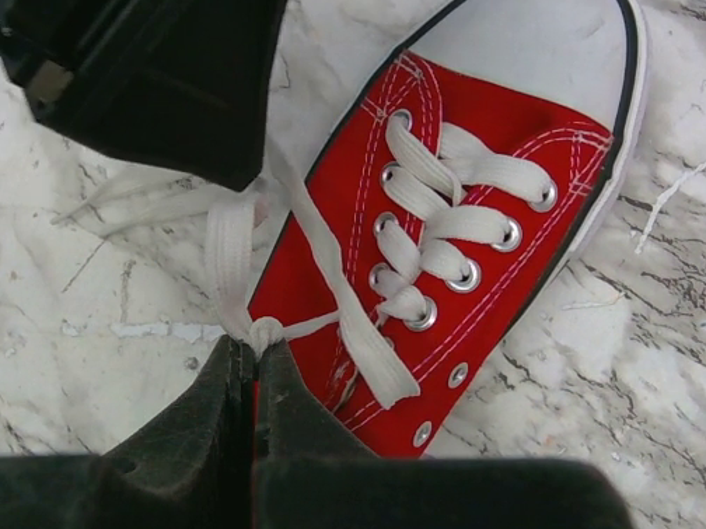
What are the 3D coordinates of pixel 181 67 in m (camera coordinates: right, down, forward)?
(-0.043, -0.049, 0.149)

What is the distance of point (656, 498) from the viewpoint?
200 millimetres

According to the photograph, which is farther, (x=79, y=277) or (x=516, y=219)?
(x=79, y=277)

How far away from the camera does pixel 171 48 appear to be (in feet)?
0.470

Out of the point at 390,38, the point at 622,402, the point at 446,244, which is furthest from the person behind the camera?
the point at 390,38

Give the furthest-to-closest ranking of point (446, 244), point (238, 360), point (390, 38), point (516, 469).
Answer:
point (390, 38) > point (446, 244) > point (238, 360) > point (516, 469)

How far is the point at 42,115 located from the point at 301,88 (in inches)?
5.21

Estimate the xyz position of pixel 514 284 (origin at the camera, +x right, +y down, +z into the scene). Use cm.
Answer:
(4.4, 0.6, 17.5)

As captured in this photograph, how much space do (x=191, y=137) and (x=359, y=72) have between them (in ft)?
0.311

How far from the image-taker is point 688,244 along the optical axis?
211mm

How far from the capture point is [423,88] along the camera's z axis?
0.625 feet

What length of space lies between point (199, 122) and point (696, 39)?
0.172 m

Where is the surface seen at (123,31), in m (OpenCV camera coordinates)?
(-0.047, -0.048, 0.121)

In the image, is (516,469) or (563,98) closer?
(516,469)

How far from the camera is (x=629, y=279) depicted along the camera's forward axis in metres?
0.212

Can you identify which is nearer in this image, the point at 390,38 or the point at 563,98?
the point at 563,98

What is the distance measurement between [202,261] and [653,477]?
172mm

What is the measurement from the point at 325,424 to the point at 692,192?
17.5 cm

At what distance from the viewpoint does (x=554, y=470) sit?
0.035 m

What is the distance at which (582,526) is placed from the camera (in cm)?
3.2

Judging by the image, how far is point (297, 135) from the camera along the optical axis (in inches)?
9.43

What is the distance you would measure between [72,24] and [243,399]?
3.34 inches

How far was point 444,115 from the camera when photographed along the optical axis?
7.52 inches
